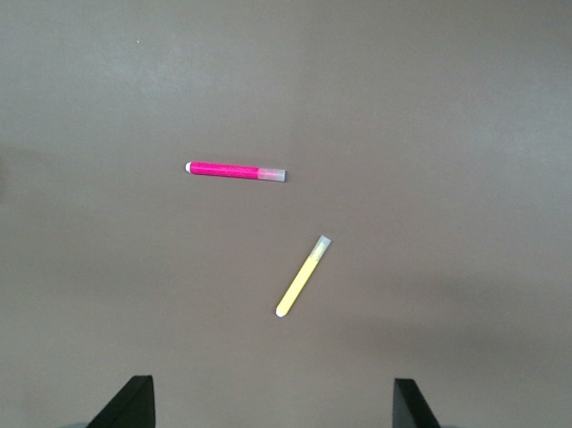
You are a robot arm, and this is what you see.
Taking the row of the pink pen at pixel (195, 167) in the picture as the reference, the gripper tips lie below it.
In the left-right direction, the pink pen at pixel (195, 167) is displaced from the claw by 133 mm to the left.
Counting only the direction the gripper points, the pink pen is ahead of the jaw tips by 403 mm.
